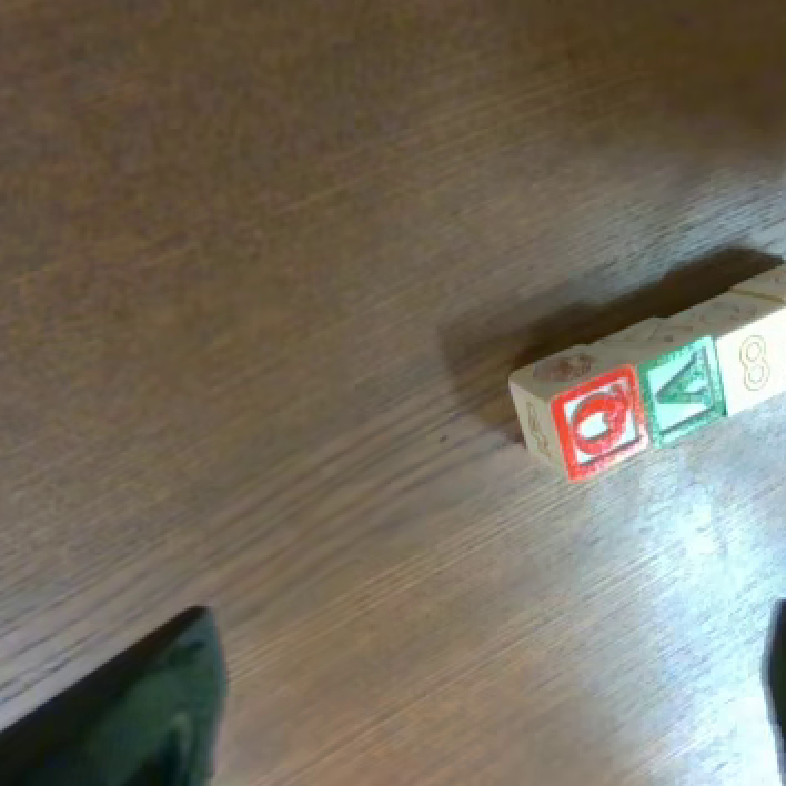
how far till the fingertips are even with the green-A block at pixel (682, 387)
Still 5.4 in.
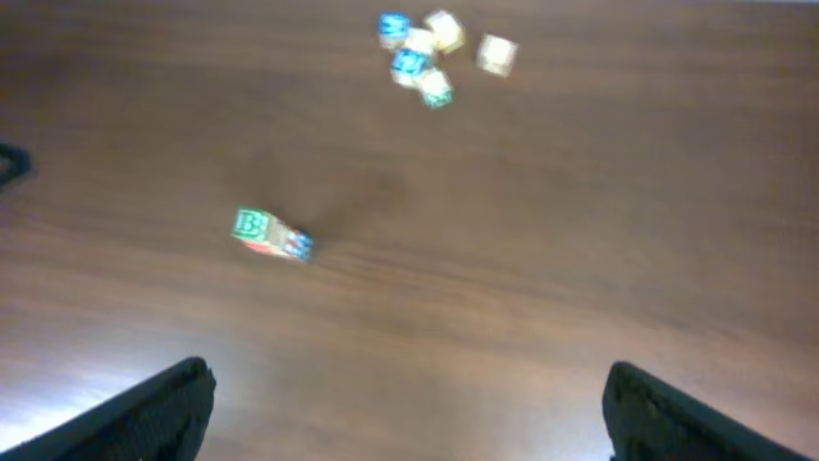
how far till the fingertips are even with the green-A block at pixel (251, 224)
Still 11.7 in.
